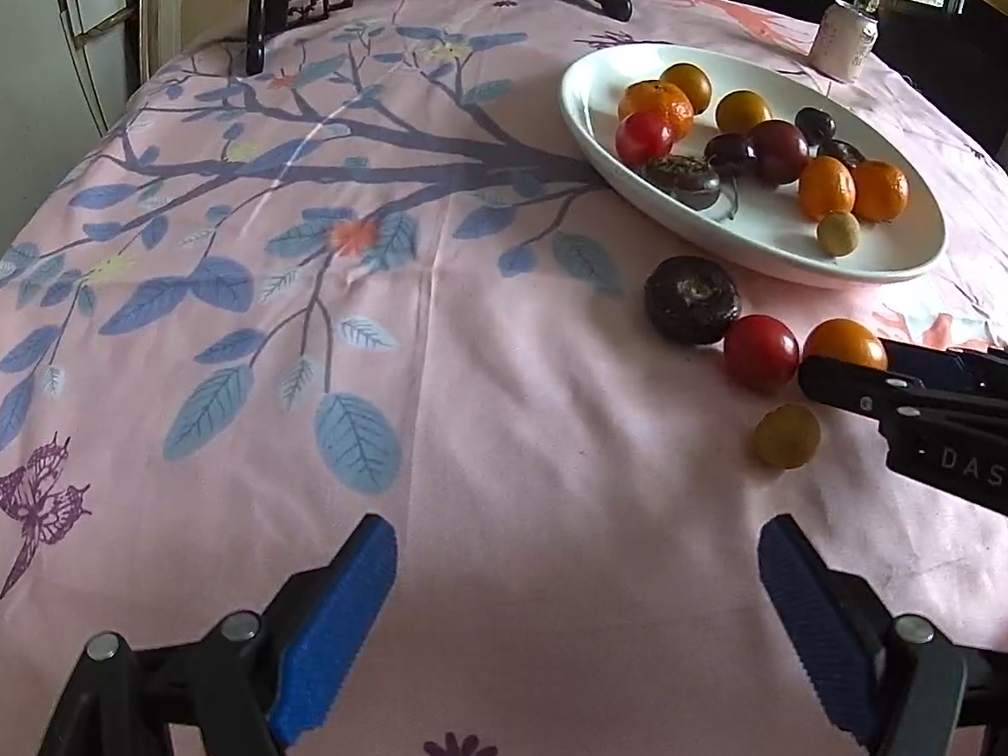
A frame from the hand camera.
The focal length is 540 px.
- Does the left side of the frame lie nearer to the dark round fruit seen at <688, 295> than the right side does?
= no
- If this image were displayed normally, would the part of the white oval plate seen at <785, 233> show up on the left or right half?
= right
